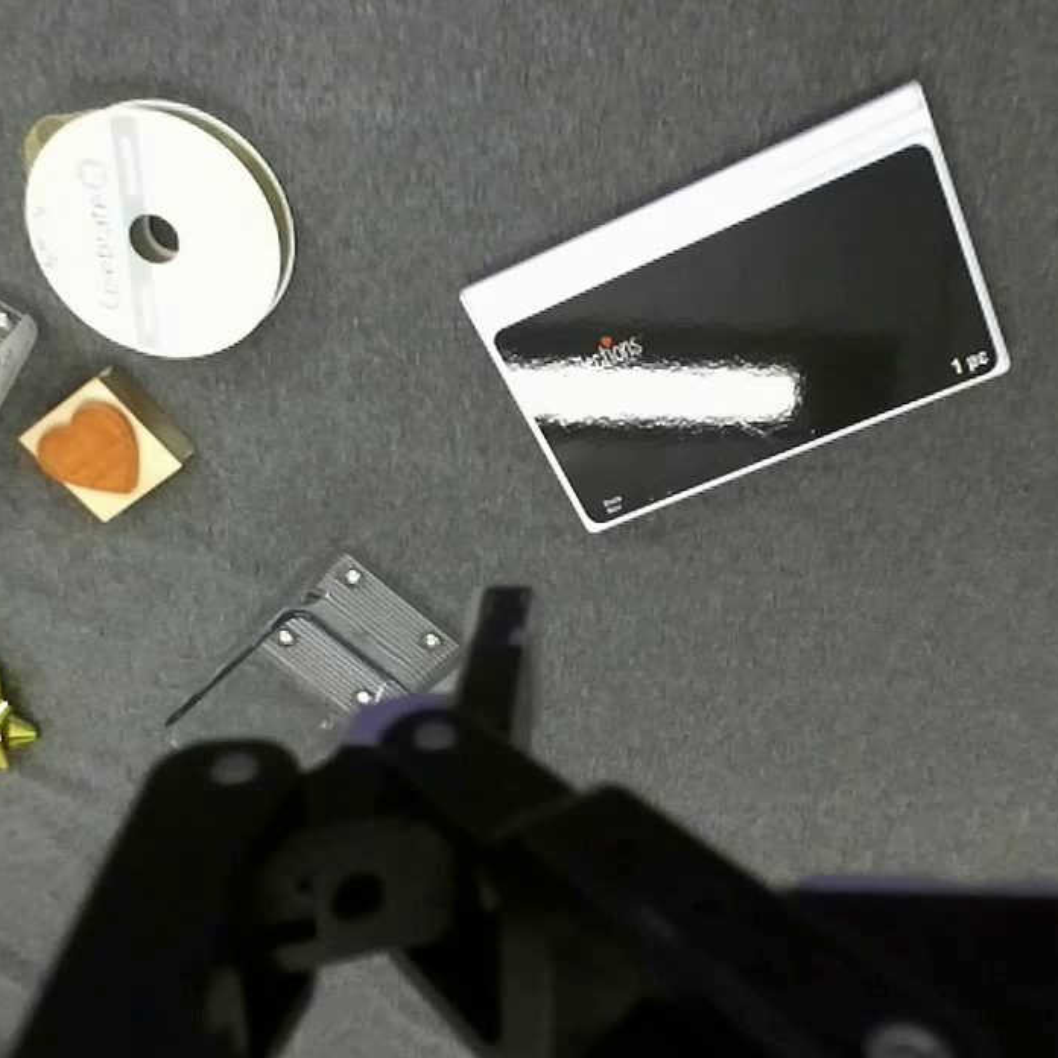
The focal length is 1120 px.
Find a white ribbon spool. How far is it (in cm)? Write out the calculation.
Pixel: (205, 277)
Edge pixels: (134, 101), (185, 357)
Apparent size = sqrt((185 - 134)**2 + (357 - 101)**2) = 261 px
Actual size ~ 10.0 cm
Depth = focal length * actual size / apparent size = 1120 * 10.0 / 261 = 42.9 cm
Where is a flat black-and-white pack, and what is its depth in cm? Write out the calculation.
Pixel: (741, 312)
Edge pixels: (527, 427), (965, 224)
Apparent size = sqrt((965 - 527)**2 + (427 - 224)**2) = 483 px
Actual size ~ 20.2 cm
Depth = focal length * actual size / apparent size = 1120 * 20.2 / 483 = 46.8 cm
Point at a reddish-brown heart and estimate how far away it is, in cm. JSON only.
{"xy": [90, 449], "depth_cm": 48.6}
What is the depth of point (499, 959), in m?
0.10
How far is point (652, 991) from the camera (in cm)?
8.1
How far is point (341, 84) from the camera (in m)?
0.43
